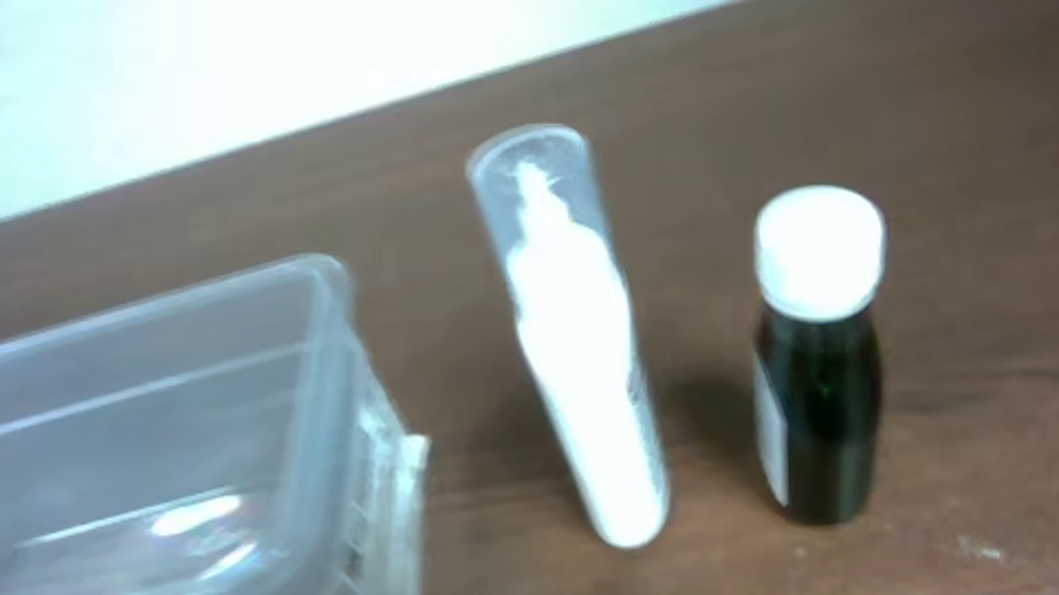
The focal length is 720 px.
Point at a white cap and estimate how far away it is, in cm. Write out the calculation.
Location: (820, 223)
Opposite edges: (758, 253), (881, 253)
Size in the image = 881 - 758 = 123 px
Real size: about 3.0 cm
Distance from the camera = focal length * real size / size in the image = 720 * 3.0 / 123 = 17.6 cm
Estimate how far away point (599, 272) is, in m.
0.193
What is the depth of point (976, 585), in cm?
22.1
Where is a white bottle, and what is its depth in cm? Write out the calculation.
Location: (588, 419)
Opposite edges: (524, 353), (630, 323)
Size in the image = sqrt((630 - 524)^2 + (353 - 323)^2) = 110 px
Real size: about 3.0 cm
Distance from the camera = focal length * real size / size in the image = 720 * 3.0 / 110 = 19.6 cm
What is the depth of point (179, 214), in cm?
54.2
